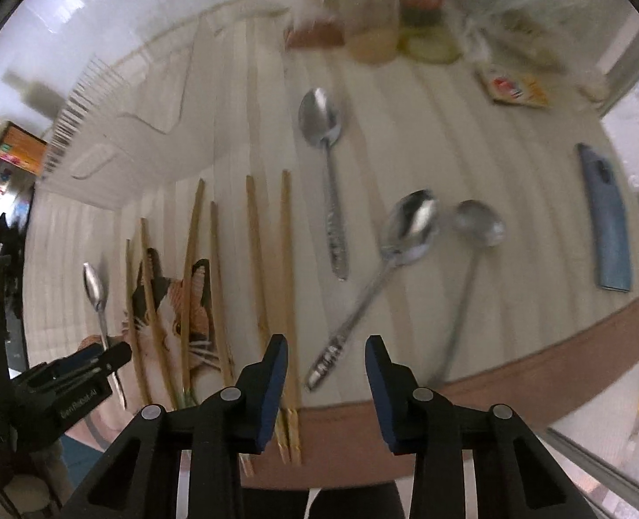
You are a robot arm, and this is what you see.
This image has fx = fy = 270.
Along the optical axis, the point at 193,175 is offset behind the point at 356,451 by 2.4 inches.
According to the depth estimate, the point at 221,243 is 8.1 inches from the camera.
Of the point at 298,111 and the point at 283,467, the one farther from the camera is the point at 298,111.
